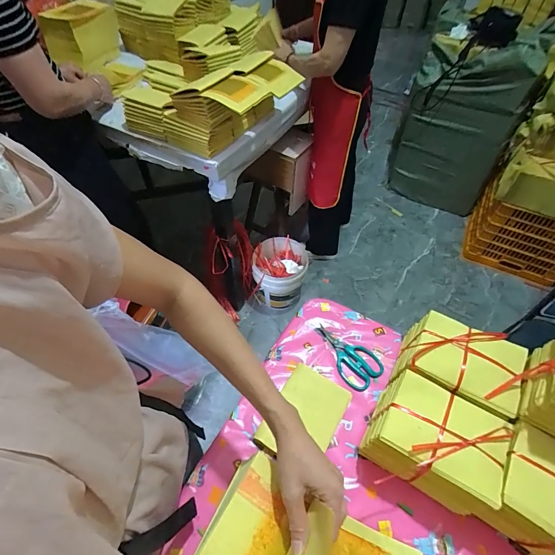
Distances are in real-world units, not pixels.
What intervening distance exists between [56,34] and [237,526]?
5.240 ft

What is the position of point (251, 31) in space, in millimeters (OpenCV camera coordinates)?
(-99, -933, 1233)

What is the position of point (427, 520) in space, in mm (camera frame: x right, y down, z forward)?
(231, 375, 504)

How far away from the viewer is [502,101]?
136.4 cm

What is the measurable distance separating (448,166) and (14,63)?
1775 millimetres

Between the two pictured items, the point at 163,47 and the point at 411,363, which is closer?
the point at 411,363

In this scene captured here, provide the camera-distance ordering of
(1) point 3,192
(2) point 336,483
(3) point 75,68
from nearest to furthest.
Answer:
(1) point 3,192, (2) point 336,483, (3) point 75,68

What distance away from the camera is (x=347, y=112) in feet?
4.211

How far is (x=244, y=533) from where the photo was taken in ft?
1.205

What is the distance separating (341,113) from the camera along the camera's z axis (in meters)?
1.312

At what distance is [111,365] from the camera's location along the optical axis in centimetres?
30.2

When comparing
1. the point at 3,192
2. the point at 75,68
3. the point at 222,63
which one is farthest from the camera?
the point at 75,68

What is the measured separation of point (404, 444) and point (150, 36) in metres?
1.561

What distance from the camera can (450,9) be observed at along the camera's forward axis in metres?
1.626

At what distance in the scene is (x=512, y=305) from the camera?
1509 mm

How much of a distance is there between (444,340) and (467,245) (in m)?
1.339

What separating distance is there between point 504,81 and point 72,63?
162.1 cm

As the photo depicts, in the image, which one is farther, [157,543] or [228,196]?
[228,196]

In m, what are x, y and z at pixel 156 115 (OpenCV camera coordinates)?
(-0.353, -0.471, 0.950)

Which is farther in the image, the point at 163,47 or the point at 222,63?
the point at 163,47

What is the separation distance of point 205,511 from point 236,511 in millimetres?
166

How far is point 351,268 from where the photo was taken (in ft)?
5.586

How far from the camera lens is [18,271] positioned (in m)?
0.203
